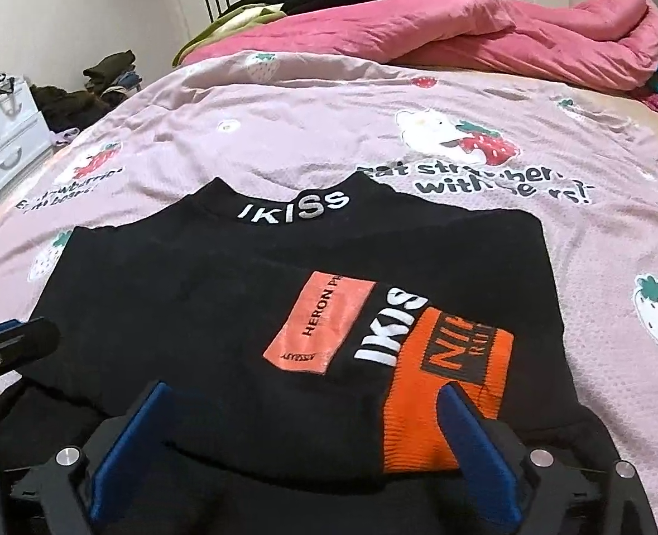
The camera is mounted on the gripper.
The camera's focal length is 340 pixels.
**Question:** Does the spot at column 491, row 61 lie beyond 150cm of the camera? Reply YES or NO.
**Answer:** NO

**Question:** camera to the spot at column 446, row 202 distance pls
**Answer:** 27.5cm

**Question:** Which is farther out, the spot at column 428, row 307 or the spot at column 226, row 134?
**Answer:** The spot at column 226, row 134

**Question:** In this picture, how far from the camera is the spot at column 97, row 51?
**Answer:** 162.8cm

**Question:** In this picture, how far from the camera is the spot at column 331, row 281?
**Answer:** 20.4cm

